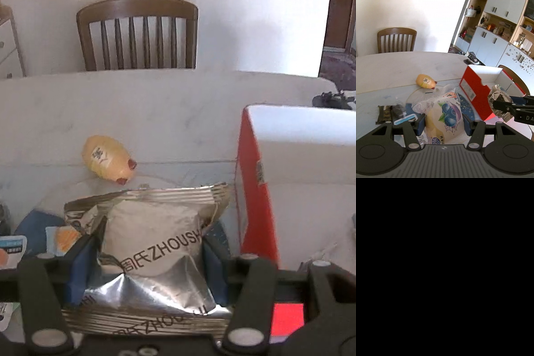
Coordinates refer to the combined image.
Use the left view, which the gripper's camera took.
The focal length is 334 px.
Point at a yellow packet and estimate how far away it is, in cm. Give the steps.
Pixel: (110, 158)
Edges: (83, 144), (134, 174)
Apparent size = √((134 − 83)² + (174 − 144)²) = 59 px
Real size ≈ 7.5 cm
Depth = focal length × real size / apparent size = 334 × 7.5 / 59 = 42.5 cm
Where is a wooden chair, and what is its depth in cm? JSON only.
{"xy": [137, 35], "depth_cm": 124.1}
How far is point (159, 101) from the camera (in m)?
0.58
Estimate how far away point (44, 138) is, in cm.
51.3
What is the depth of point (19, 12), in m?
1.19
